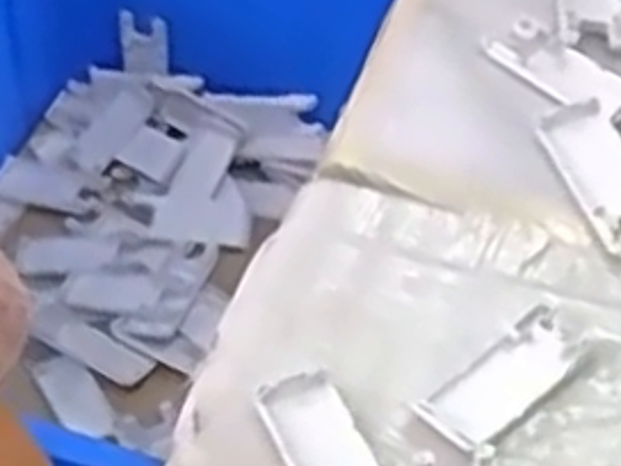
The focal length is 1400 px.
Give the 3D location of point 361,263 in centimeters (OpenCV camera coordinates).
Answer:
(2.8, 1.7, 75.6)

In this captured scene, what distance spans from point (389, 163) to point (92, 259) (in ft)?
1.23

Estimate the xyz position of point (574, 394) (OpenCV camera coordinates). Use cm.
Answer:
(13.0, 8.0, 69.4)

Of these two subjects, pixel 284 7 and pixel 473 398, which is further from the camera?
pixel 284 7

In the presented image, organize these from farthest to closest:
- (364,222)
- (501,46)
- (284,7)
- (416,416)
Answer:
(284,7) > (501,46) > (364,222) > (416,416)

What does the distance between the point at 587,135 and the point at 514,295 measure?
0.13 m

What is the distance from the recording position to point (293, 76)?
1.15 meters

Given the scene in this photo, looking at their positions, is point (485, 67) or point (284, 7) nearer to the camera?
point (485, 67)

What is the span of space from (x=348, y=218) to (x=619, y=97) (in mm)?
183

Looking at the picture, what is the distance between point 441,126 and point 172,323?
12.44 inches

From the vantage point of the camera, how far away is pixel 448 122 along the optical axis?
822 millimetres

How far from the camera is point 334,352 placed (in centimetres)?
69.7

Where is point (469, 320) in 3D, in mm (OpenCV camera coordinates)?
(81, 45, 715)

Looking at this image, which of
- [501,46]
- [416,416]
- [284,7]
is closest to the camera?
[416,416]

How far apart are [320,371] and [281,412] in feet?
0.10

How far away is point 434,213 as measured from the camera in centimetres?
78.3

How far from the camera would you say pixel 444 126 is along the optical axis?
0.82 meters

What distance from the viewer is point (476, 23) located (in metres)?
0.88

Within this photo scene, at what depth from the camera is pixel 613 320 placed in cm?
73.3

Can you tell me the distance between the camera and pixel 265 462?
663mm

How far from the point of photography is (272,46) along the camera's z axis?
3.766 feet

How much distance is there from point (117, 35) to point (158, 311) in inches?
10.18
